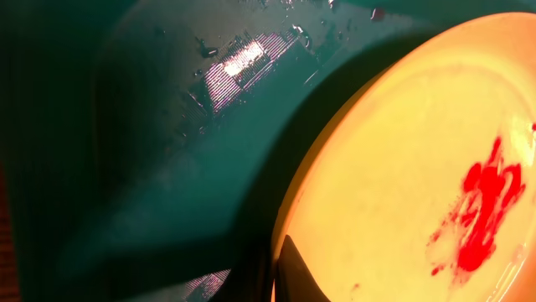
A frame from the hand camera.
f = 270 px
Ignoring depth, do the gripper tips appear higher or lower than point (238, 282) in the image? higher
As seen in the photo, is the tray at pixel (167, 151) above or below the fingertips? above
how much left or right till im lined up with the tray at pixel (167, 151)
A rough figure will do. left by 0.03 m
